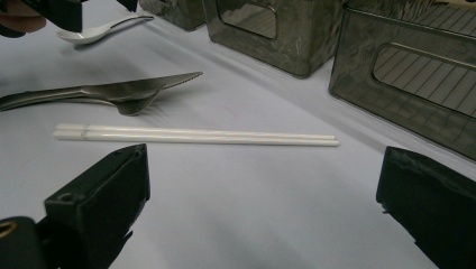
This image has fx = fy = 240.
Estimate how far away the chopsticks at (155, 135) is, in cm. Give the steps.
Physical size ~ 25.5 cm
Edges: (54, 131), (338, 144)
Size in the image = sqrt((338 - 54)**2 + (144 - 131)**2) = 284 px
Distance from the camera = focal length * physical size / size in the image = 240 * 25.5 / 284 = 21.5 cm
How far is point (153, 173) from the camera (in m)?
0.188
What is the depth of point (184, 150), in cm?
19.9
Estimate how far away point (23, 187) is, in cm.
19.2
